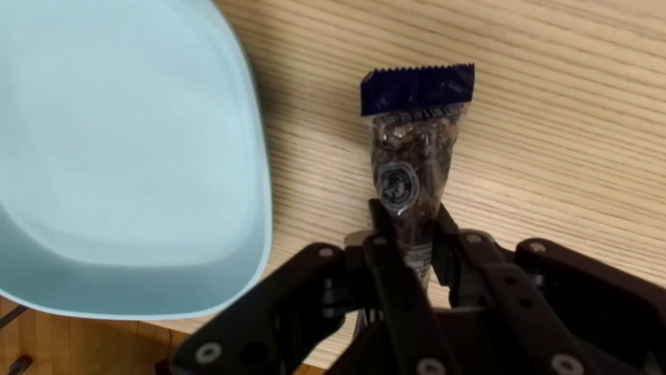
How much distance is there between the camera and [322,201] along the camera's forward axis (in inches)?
8.37

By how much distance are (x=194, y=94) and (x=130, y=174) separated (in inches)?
2.48

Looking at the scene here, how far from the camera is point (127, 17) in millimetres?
178

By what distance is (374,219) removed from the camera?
0.147 m

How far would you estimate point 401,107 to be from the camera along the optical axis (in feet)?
0.454

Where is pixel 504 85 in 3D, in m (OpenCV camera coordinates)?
(0.079, -0.048, 0.179)

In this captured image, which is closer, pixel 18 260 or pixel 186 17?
pixel 186 17

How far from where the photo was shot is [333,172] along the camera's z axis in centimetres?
20.5

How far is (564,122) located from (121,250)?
0.843 feet

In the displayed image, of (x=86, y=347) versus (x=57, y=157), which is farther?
(x=86, y=347)

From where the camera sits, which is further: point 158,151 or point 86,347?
point 86,347

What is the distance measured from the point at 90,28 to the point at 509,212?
0.230 m

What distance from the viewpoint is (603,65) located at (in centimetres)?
17.2

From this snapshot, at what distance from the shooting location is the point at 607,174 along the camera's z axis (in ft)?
0.635

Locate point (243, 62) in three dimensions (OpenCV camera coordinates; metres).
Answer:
(-0.037, -0.050, 0.153)

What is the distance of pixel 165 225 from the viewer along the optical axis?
8.87 inches

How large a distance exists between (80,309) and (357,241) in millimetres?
183
